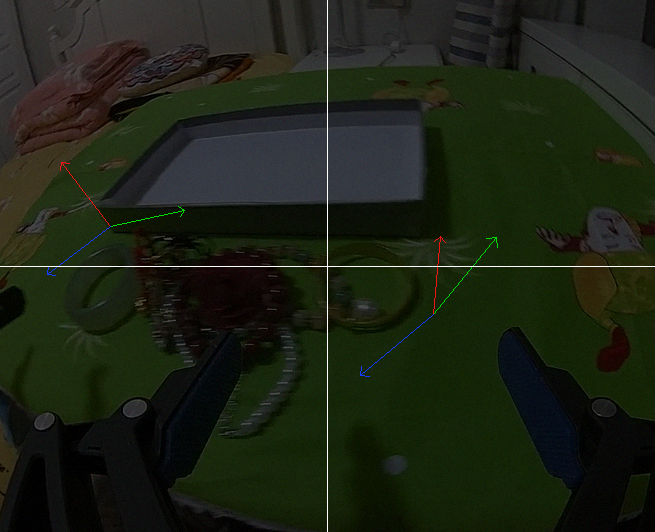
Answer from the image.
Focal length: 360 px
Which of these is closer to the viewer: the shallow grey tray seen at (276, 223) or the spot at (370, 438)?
the spot at (370, 438)

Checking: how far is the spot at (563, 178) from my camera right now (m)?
0.257 m

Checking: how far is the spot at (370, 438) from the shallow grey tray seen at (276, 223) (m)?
0.160 m

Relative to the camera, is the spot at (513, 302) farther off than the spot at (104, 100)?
no

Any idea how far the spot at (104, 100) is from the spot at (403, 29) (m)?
1.250 m

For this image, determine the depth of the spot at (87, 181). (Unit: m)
0.406 m

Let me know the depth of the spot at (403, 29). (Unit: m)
1.161 m

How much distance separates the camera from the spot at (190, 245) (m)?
0.231 m

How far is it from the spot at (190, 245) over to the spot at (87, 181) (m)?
0.316 m

